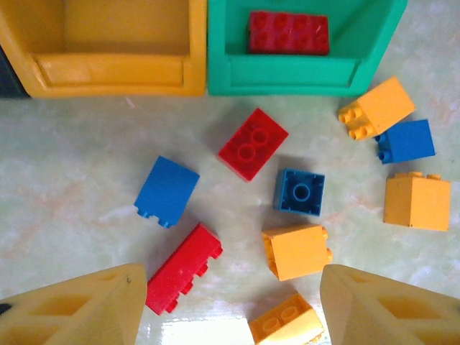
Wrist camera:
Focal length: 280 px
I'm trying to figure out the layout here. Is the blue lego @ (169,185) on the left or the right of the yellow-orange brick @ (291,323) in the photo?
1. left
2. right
1
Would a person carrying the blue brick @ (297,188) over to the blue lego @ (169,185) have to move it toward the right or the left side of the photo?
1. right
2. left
2
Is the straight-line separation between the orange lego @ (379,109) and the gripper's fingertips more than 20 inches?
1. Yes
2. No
2
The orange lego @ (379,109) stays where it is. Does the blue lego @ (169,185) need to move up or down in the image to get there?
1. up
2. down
1
